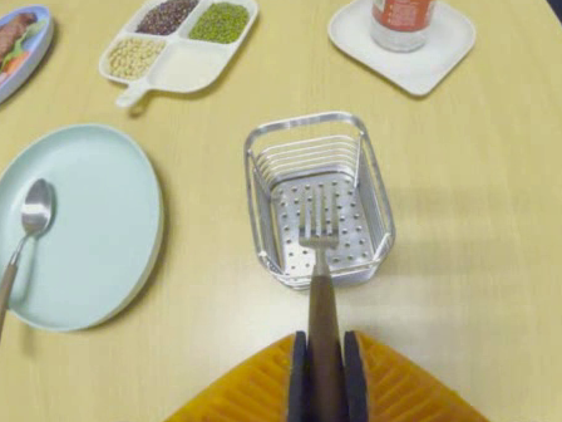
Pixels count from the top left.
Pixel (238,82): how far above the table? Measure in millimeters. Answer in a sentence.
Measured up from the table, pixel (238,82) is at 0 millimetres.

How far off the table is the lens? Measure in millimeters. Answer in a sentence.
The camera is 298 millimetres above the table.

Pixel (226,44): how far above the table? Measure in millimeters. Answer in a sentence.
Pixel (226,44) is 15 millimetres above the table.

